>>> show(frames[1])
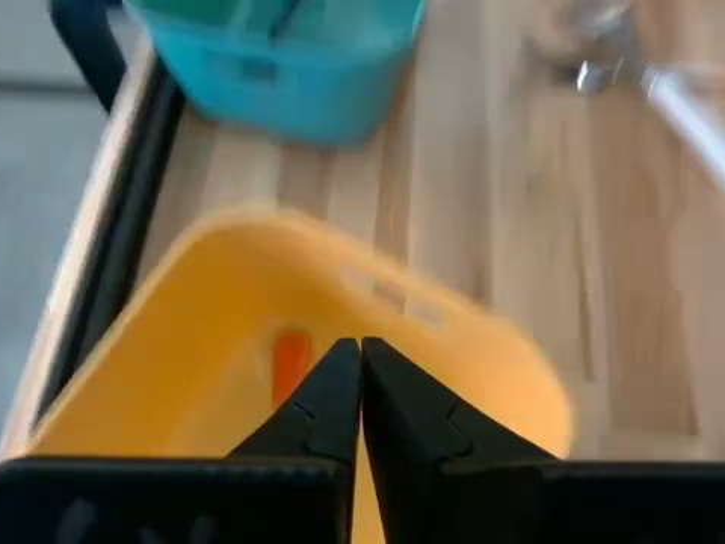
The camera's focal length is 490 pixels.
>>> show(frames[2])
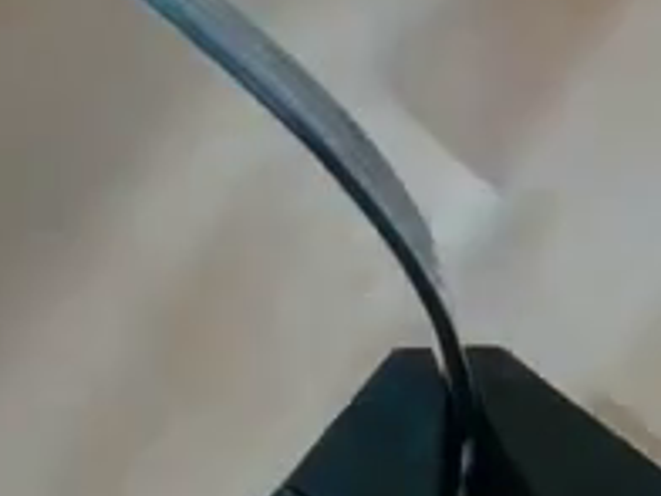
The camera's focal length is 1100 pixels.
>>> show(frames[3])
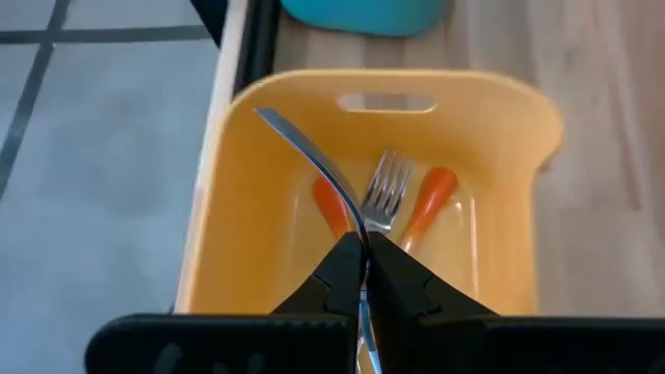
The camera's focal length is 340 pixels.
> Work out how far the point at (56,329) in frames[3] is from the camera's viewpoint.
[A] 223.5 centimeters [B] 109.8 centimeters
B
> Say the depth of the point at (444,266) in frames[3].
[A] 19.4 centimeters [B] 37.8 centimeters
A
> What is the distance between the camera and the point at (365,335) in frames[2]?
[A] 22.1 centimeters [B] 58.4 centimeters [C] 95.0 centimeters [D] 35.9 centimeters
A
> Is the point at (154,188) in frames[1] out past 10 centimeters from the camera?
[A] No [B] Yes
B
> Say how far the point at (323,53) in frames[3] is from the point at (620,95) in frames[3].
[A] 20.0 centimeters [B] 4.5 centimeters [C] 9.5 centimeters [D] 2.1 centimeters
A
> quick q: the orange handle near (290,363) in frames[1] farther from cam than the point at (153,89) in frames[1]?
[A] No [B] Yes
A
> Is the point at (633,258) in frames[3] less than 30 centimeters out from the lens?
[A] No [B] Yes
B
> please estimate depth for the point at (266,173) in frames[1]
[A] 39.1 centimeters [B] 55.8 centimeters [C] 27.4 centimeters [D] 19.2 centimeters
C
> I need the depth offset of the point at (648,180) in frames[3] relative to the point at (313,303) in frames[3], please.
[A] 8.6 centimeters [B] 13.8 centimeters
B
